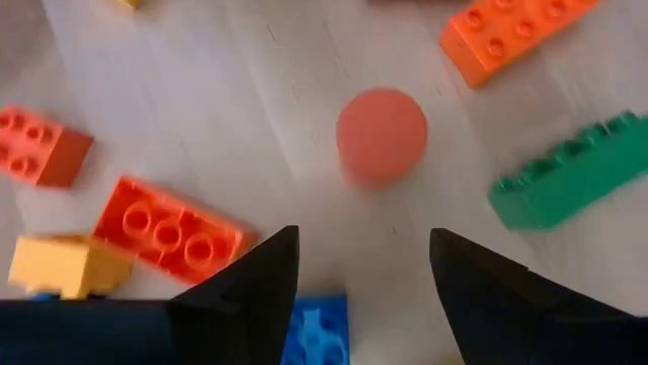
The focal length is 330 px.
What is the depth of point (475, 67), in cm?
15.2
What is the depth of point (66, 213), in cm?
17.0
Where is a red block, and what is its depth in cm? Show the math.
Position in the image: (173, 228)
Endpoints: (160, 268), (189, 203)
Apparent size = sqrt((189 - 160)^2 + (268 - 203)^2) = 71 px
Real size: about 3.1 cm
Depth = focal length * real size / apparent size = 330 * 3.1 / 71 = 14.4 cm
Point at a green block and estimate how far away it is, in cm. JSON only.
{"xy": [572, 173], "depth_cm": 12.6}
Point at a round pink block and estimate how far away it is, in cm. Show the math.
Position in the image: (382, 136)
Endpoints: (336, 138), (426, 138)
Apparent size = 426 - 336 = 90 px
Real size: about 2.9 cm
Depth = focal length * real size / apparent size = 330 * 2.9 / 90 = 10.6 cm
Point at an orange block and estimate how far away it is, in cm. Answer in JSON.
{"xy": [511, 37], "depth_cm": 14.6}
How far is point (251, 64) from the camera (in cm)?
17.3
